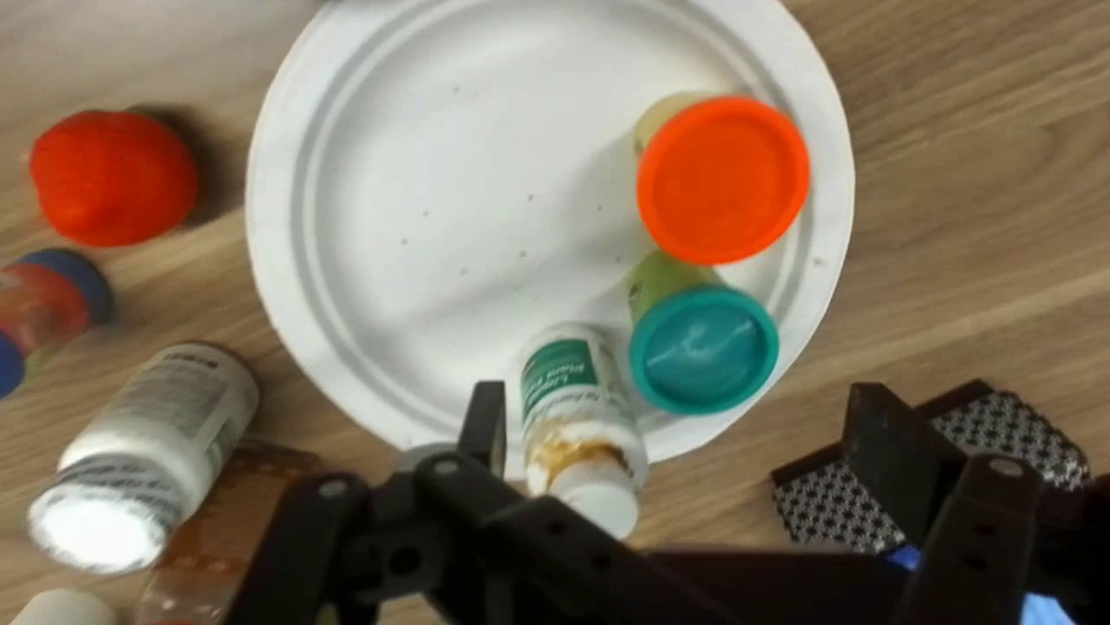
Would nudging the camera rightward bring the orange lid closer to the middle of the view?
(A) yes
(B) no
(A)
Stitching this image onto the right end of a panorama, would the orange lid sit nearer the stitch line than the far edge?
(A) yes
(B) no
(B)
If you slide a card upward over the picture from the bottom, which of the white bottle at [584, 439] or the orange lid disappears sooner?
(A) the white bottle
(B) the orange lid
(A)
